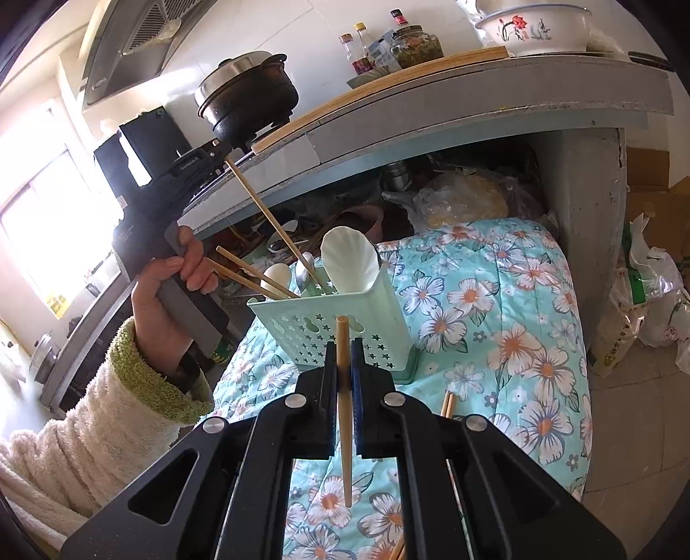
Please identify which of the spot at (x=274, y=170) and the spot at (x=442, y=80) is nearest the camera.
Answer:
The spot at (x=442, y=80).
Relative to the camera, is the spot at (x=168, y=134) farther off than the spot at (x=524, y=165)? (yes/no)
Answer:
Yes.
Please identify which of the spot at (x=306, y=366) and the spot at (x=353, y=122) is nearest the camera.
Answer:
The spot at (x=353, y=122).
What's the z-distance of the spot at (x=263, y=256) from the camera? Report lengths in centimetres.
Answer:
About 96.5cm.
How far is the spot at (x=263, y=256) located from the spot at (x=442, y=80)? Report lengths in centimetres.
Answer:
About 85.2cm.
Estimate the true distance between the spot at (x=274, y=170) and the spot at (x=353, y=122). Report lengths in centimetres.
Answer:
About 17.7cm.
